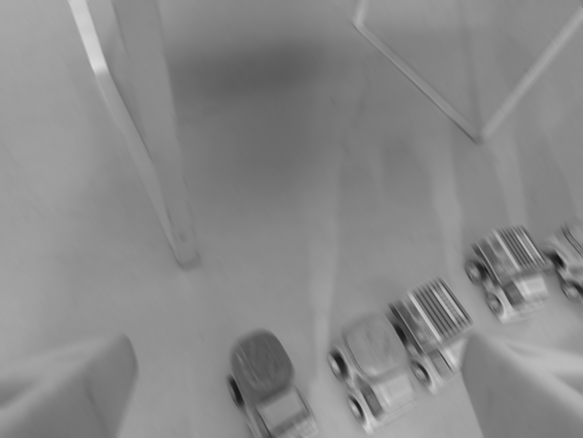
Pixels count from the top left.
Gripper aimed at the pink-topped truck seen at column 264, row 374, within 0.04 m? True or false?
False
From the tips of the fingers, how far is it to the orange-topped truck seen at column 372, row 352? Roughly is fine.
Measured from the fingertips, the orange-topped truck seen at column 372, row 352 is 0.09 m away.
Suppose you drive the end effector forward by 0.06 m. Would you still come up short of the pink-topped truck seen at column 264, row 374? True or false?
False
